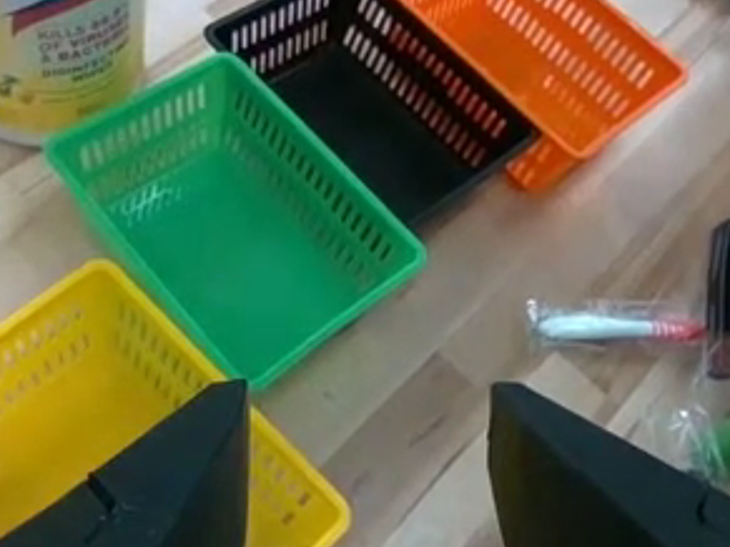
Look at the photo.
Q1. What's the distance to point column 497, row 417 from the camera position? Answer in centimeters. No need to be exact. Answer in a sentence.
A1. Relative to the camera, point column 497, row 417 sits at a depth of 10 centimetres.

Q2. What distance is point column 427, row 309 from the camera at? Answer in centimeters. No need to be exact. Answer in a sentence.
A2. From the viewpoint of this photo, point column 427, row 309 is 44 centimetres away.

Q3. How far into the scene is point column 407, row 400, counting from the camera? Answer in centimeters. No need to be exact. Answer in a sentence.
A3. The image puts point column 407, row 400 at a depth of 41 centimetres.

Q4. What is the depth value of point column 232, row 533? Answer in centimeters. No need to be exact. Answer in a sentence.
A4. In this image, the depth of point column 232, row 533 is roughly 9 centimetres.

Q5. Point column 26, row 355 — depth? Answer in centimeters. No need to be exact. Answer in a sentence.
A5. The z-distance from the camera to point column 26, row 355 is 33 centimetres.

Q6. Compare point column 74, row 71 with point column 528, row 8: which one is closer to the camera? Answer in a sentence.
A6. Point column 74, row 71 and point column 528, row 8 differ in depth, and the closer of them is point column 74, row 71.

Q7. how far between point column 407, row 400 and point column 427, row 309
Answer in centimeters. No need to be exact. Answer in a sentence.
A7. Taking depth into account, point column 407, row 400 and point column 427, row 309 are 5 centimetres apart.

